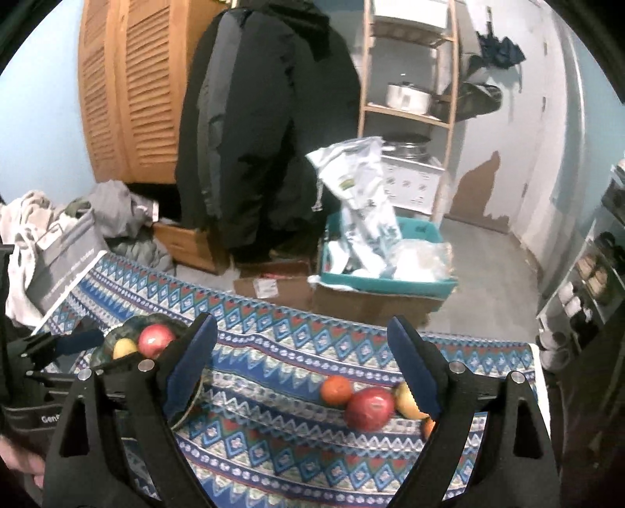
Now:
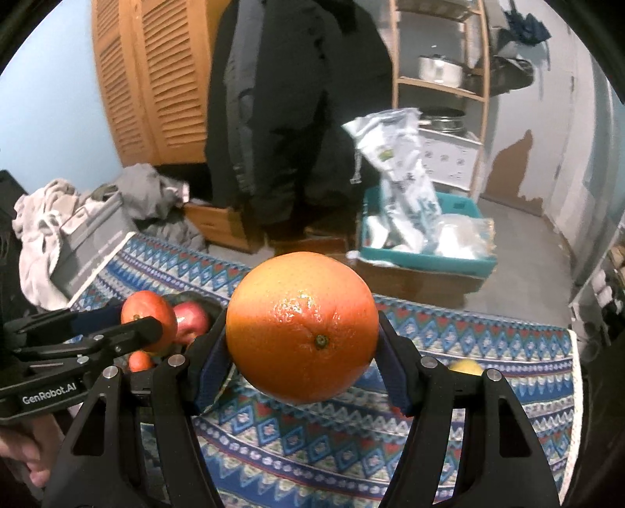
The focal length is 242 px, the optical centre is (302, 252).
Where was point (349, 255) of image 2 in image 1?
[310, 279]
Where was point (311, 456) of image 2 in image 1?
[277, 467]
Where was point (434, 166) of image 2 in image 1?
[396, 192]
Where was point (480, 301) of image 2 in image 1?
[443, 319]
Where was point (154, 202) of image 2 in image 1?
[125, 220]
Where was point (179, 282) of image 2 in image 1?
[148, 304]
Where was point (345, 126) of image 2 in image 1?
[308, 156]
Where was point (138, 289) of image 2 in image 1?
[109, 308]
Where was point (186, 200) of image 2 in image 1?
[155, 219]
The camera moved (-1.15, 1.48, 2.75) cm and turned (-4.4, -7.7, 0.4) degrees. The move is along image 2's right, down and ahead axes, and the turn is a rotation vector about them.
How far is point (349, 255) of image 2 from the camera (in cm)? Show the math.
Same point in image 1: (310, 279)
Lens distortion: small
With the camera's turn undone = (310, 279) rotated by (4.4, 7.7, -0.4) degrees = (343, 260)
Shift in x = 343 - 349 = -6 px, too small to triangulate
Depth ~ 56.1 cm
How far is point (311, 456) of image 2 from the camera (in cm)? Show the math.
Same point in image 1: (277, 467)
Lens distortion: too large to triangulate
Depth ~ 22.0 cm
